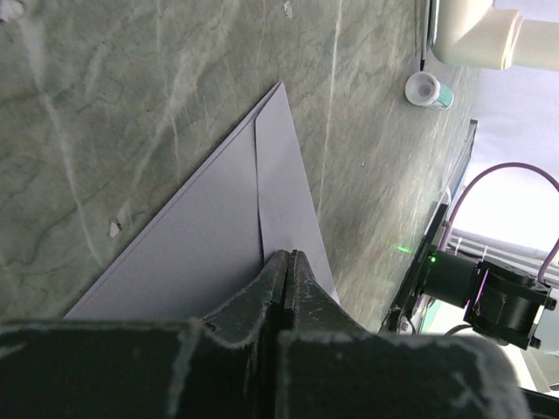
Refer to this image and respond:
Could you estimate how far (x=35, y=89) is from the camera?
64 millimetres

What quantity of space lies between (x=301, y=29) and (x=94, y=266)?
9.2 cm

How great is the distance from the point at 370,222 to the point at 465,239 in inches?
25.83

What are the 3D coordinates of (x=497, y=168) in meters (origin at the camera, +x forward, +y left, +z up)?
(0.602, -0.363, 0.069)

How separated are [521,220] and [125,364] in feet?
2.720

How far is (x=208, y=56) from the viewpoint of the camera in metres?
0.092

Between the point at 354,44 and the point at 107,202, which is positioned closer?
the point at 107,202

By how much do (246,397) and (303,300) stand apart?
3.7cm

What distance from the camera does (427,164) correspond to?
0.361m

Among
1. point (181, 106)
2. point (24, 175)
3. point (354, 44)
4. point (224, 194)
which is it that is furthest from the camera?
point (354, 44)

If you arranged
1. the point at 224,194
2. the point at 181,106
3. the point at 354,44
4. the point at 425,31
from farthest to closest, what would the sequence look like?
1. the point at 425,31
2. the point at 354,44
3. the point at 224,194
4. the point at 181,106

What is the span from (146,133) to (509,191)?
747 mm

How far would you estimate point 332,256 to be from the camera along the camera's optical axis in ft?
0.679

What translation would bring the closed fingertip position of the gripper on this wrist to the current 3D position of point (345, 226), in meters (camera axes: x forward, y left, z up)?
(0.060, -0.033, 0.009)

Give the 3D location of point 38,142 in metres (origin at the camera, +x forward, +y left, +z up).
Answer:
(0.066, 0.041, 0.011)

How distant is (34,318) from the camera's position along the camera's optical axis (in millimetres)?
75

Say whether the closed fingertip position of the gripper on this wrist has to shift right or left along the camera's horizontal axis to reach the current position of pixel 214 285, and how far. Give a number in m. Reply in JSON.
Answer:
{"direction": "left", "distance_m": 0.024}

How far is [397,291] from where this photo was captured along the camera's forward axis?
1.409 feet

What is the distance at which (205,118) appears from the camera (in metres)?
0.097

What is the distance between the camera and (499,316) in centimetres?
41.2

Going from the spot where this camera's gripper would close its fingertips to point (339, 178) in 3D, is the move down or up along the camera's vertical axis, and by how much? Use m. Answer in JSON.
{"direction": "up", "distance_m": 0.033}

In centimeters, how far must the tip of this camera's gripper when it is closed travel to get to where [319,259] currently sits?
4.2

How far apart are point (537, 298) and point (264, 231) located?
395 millimetres

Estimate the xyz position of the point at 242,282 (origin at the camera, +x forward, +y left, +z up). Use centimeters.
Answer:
(13.4, 1.3, -2.6)

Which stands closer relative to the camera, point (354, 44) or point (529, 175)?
point (354, 44)

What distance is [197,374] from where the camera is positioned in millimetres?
37

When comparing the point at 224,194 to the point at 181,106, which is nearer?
the point at 181,106
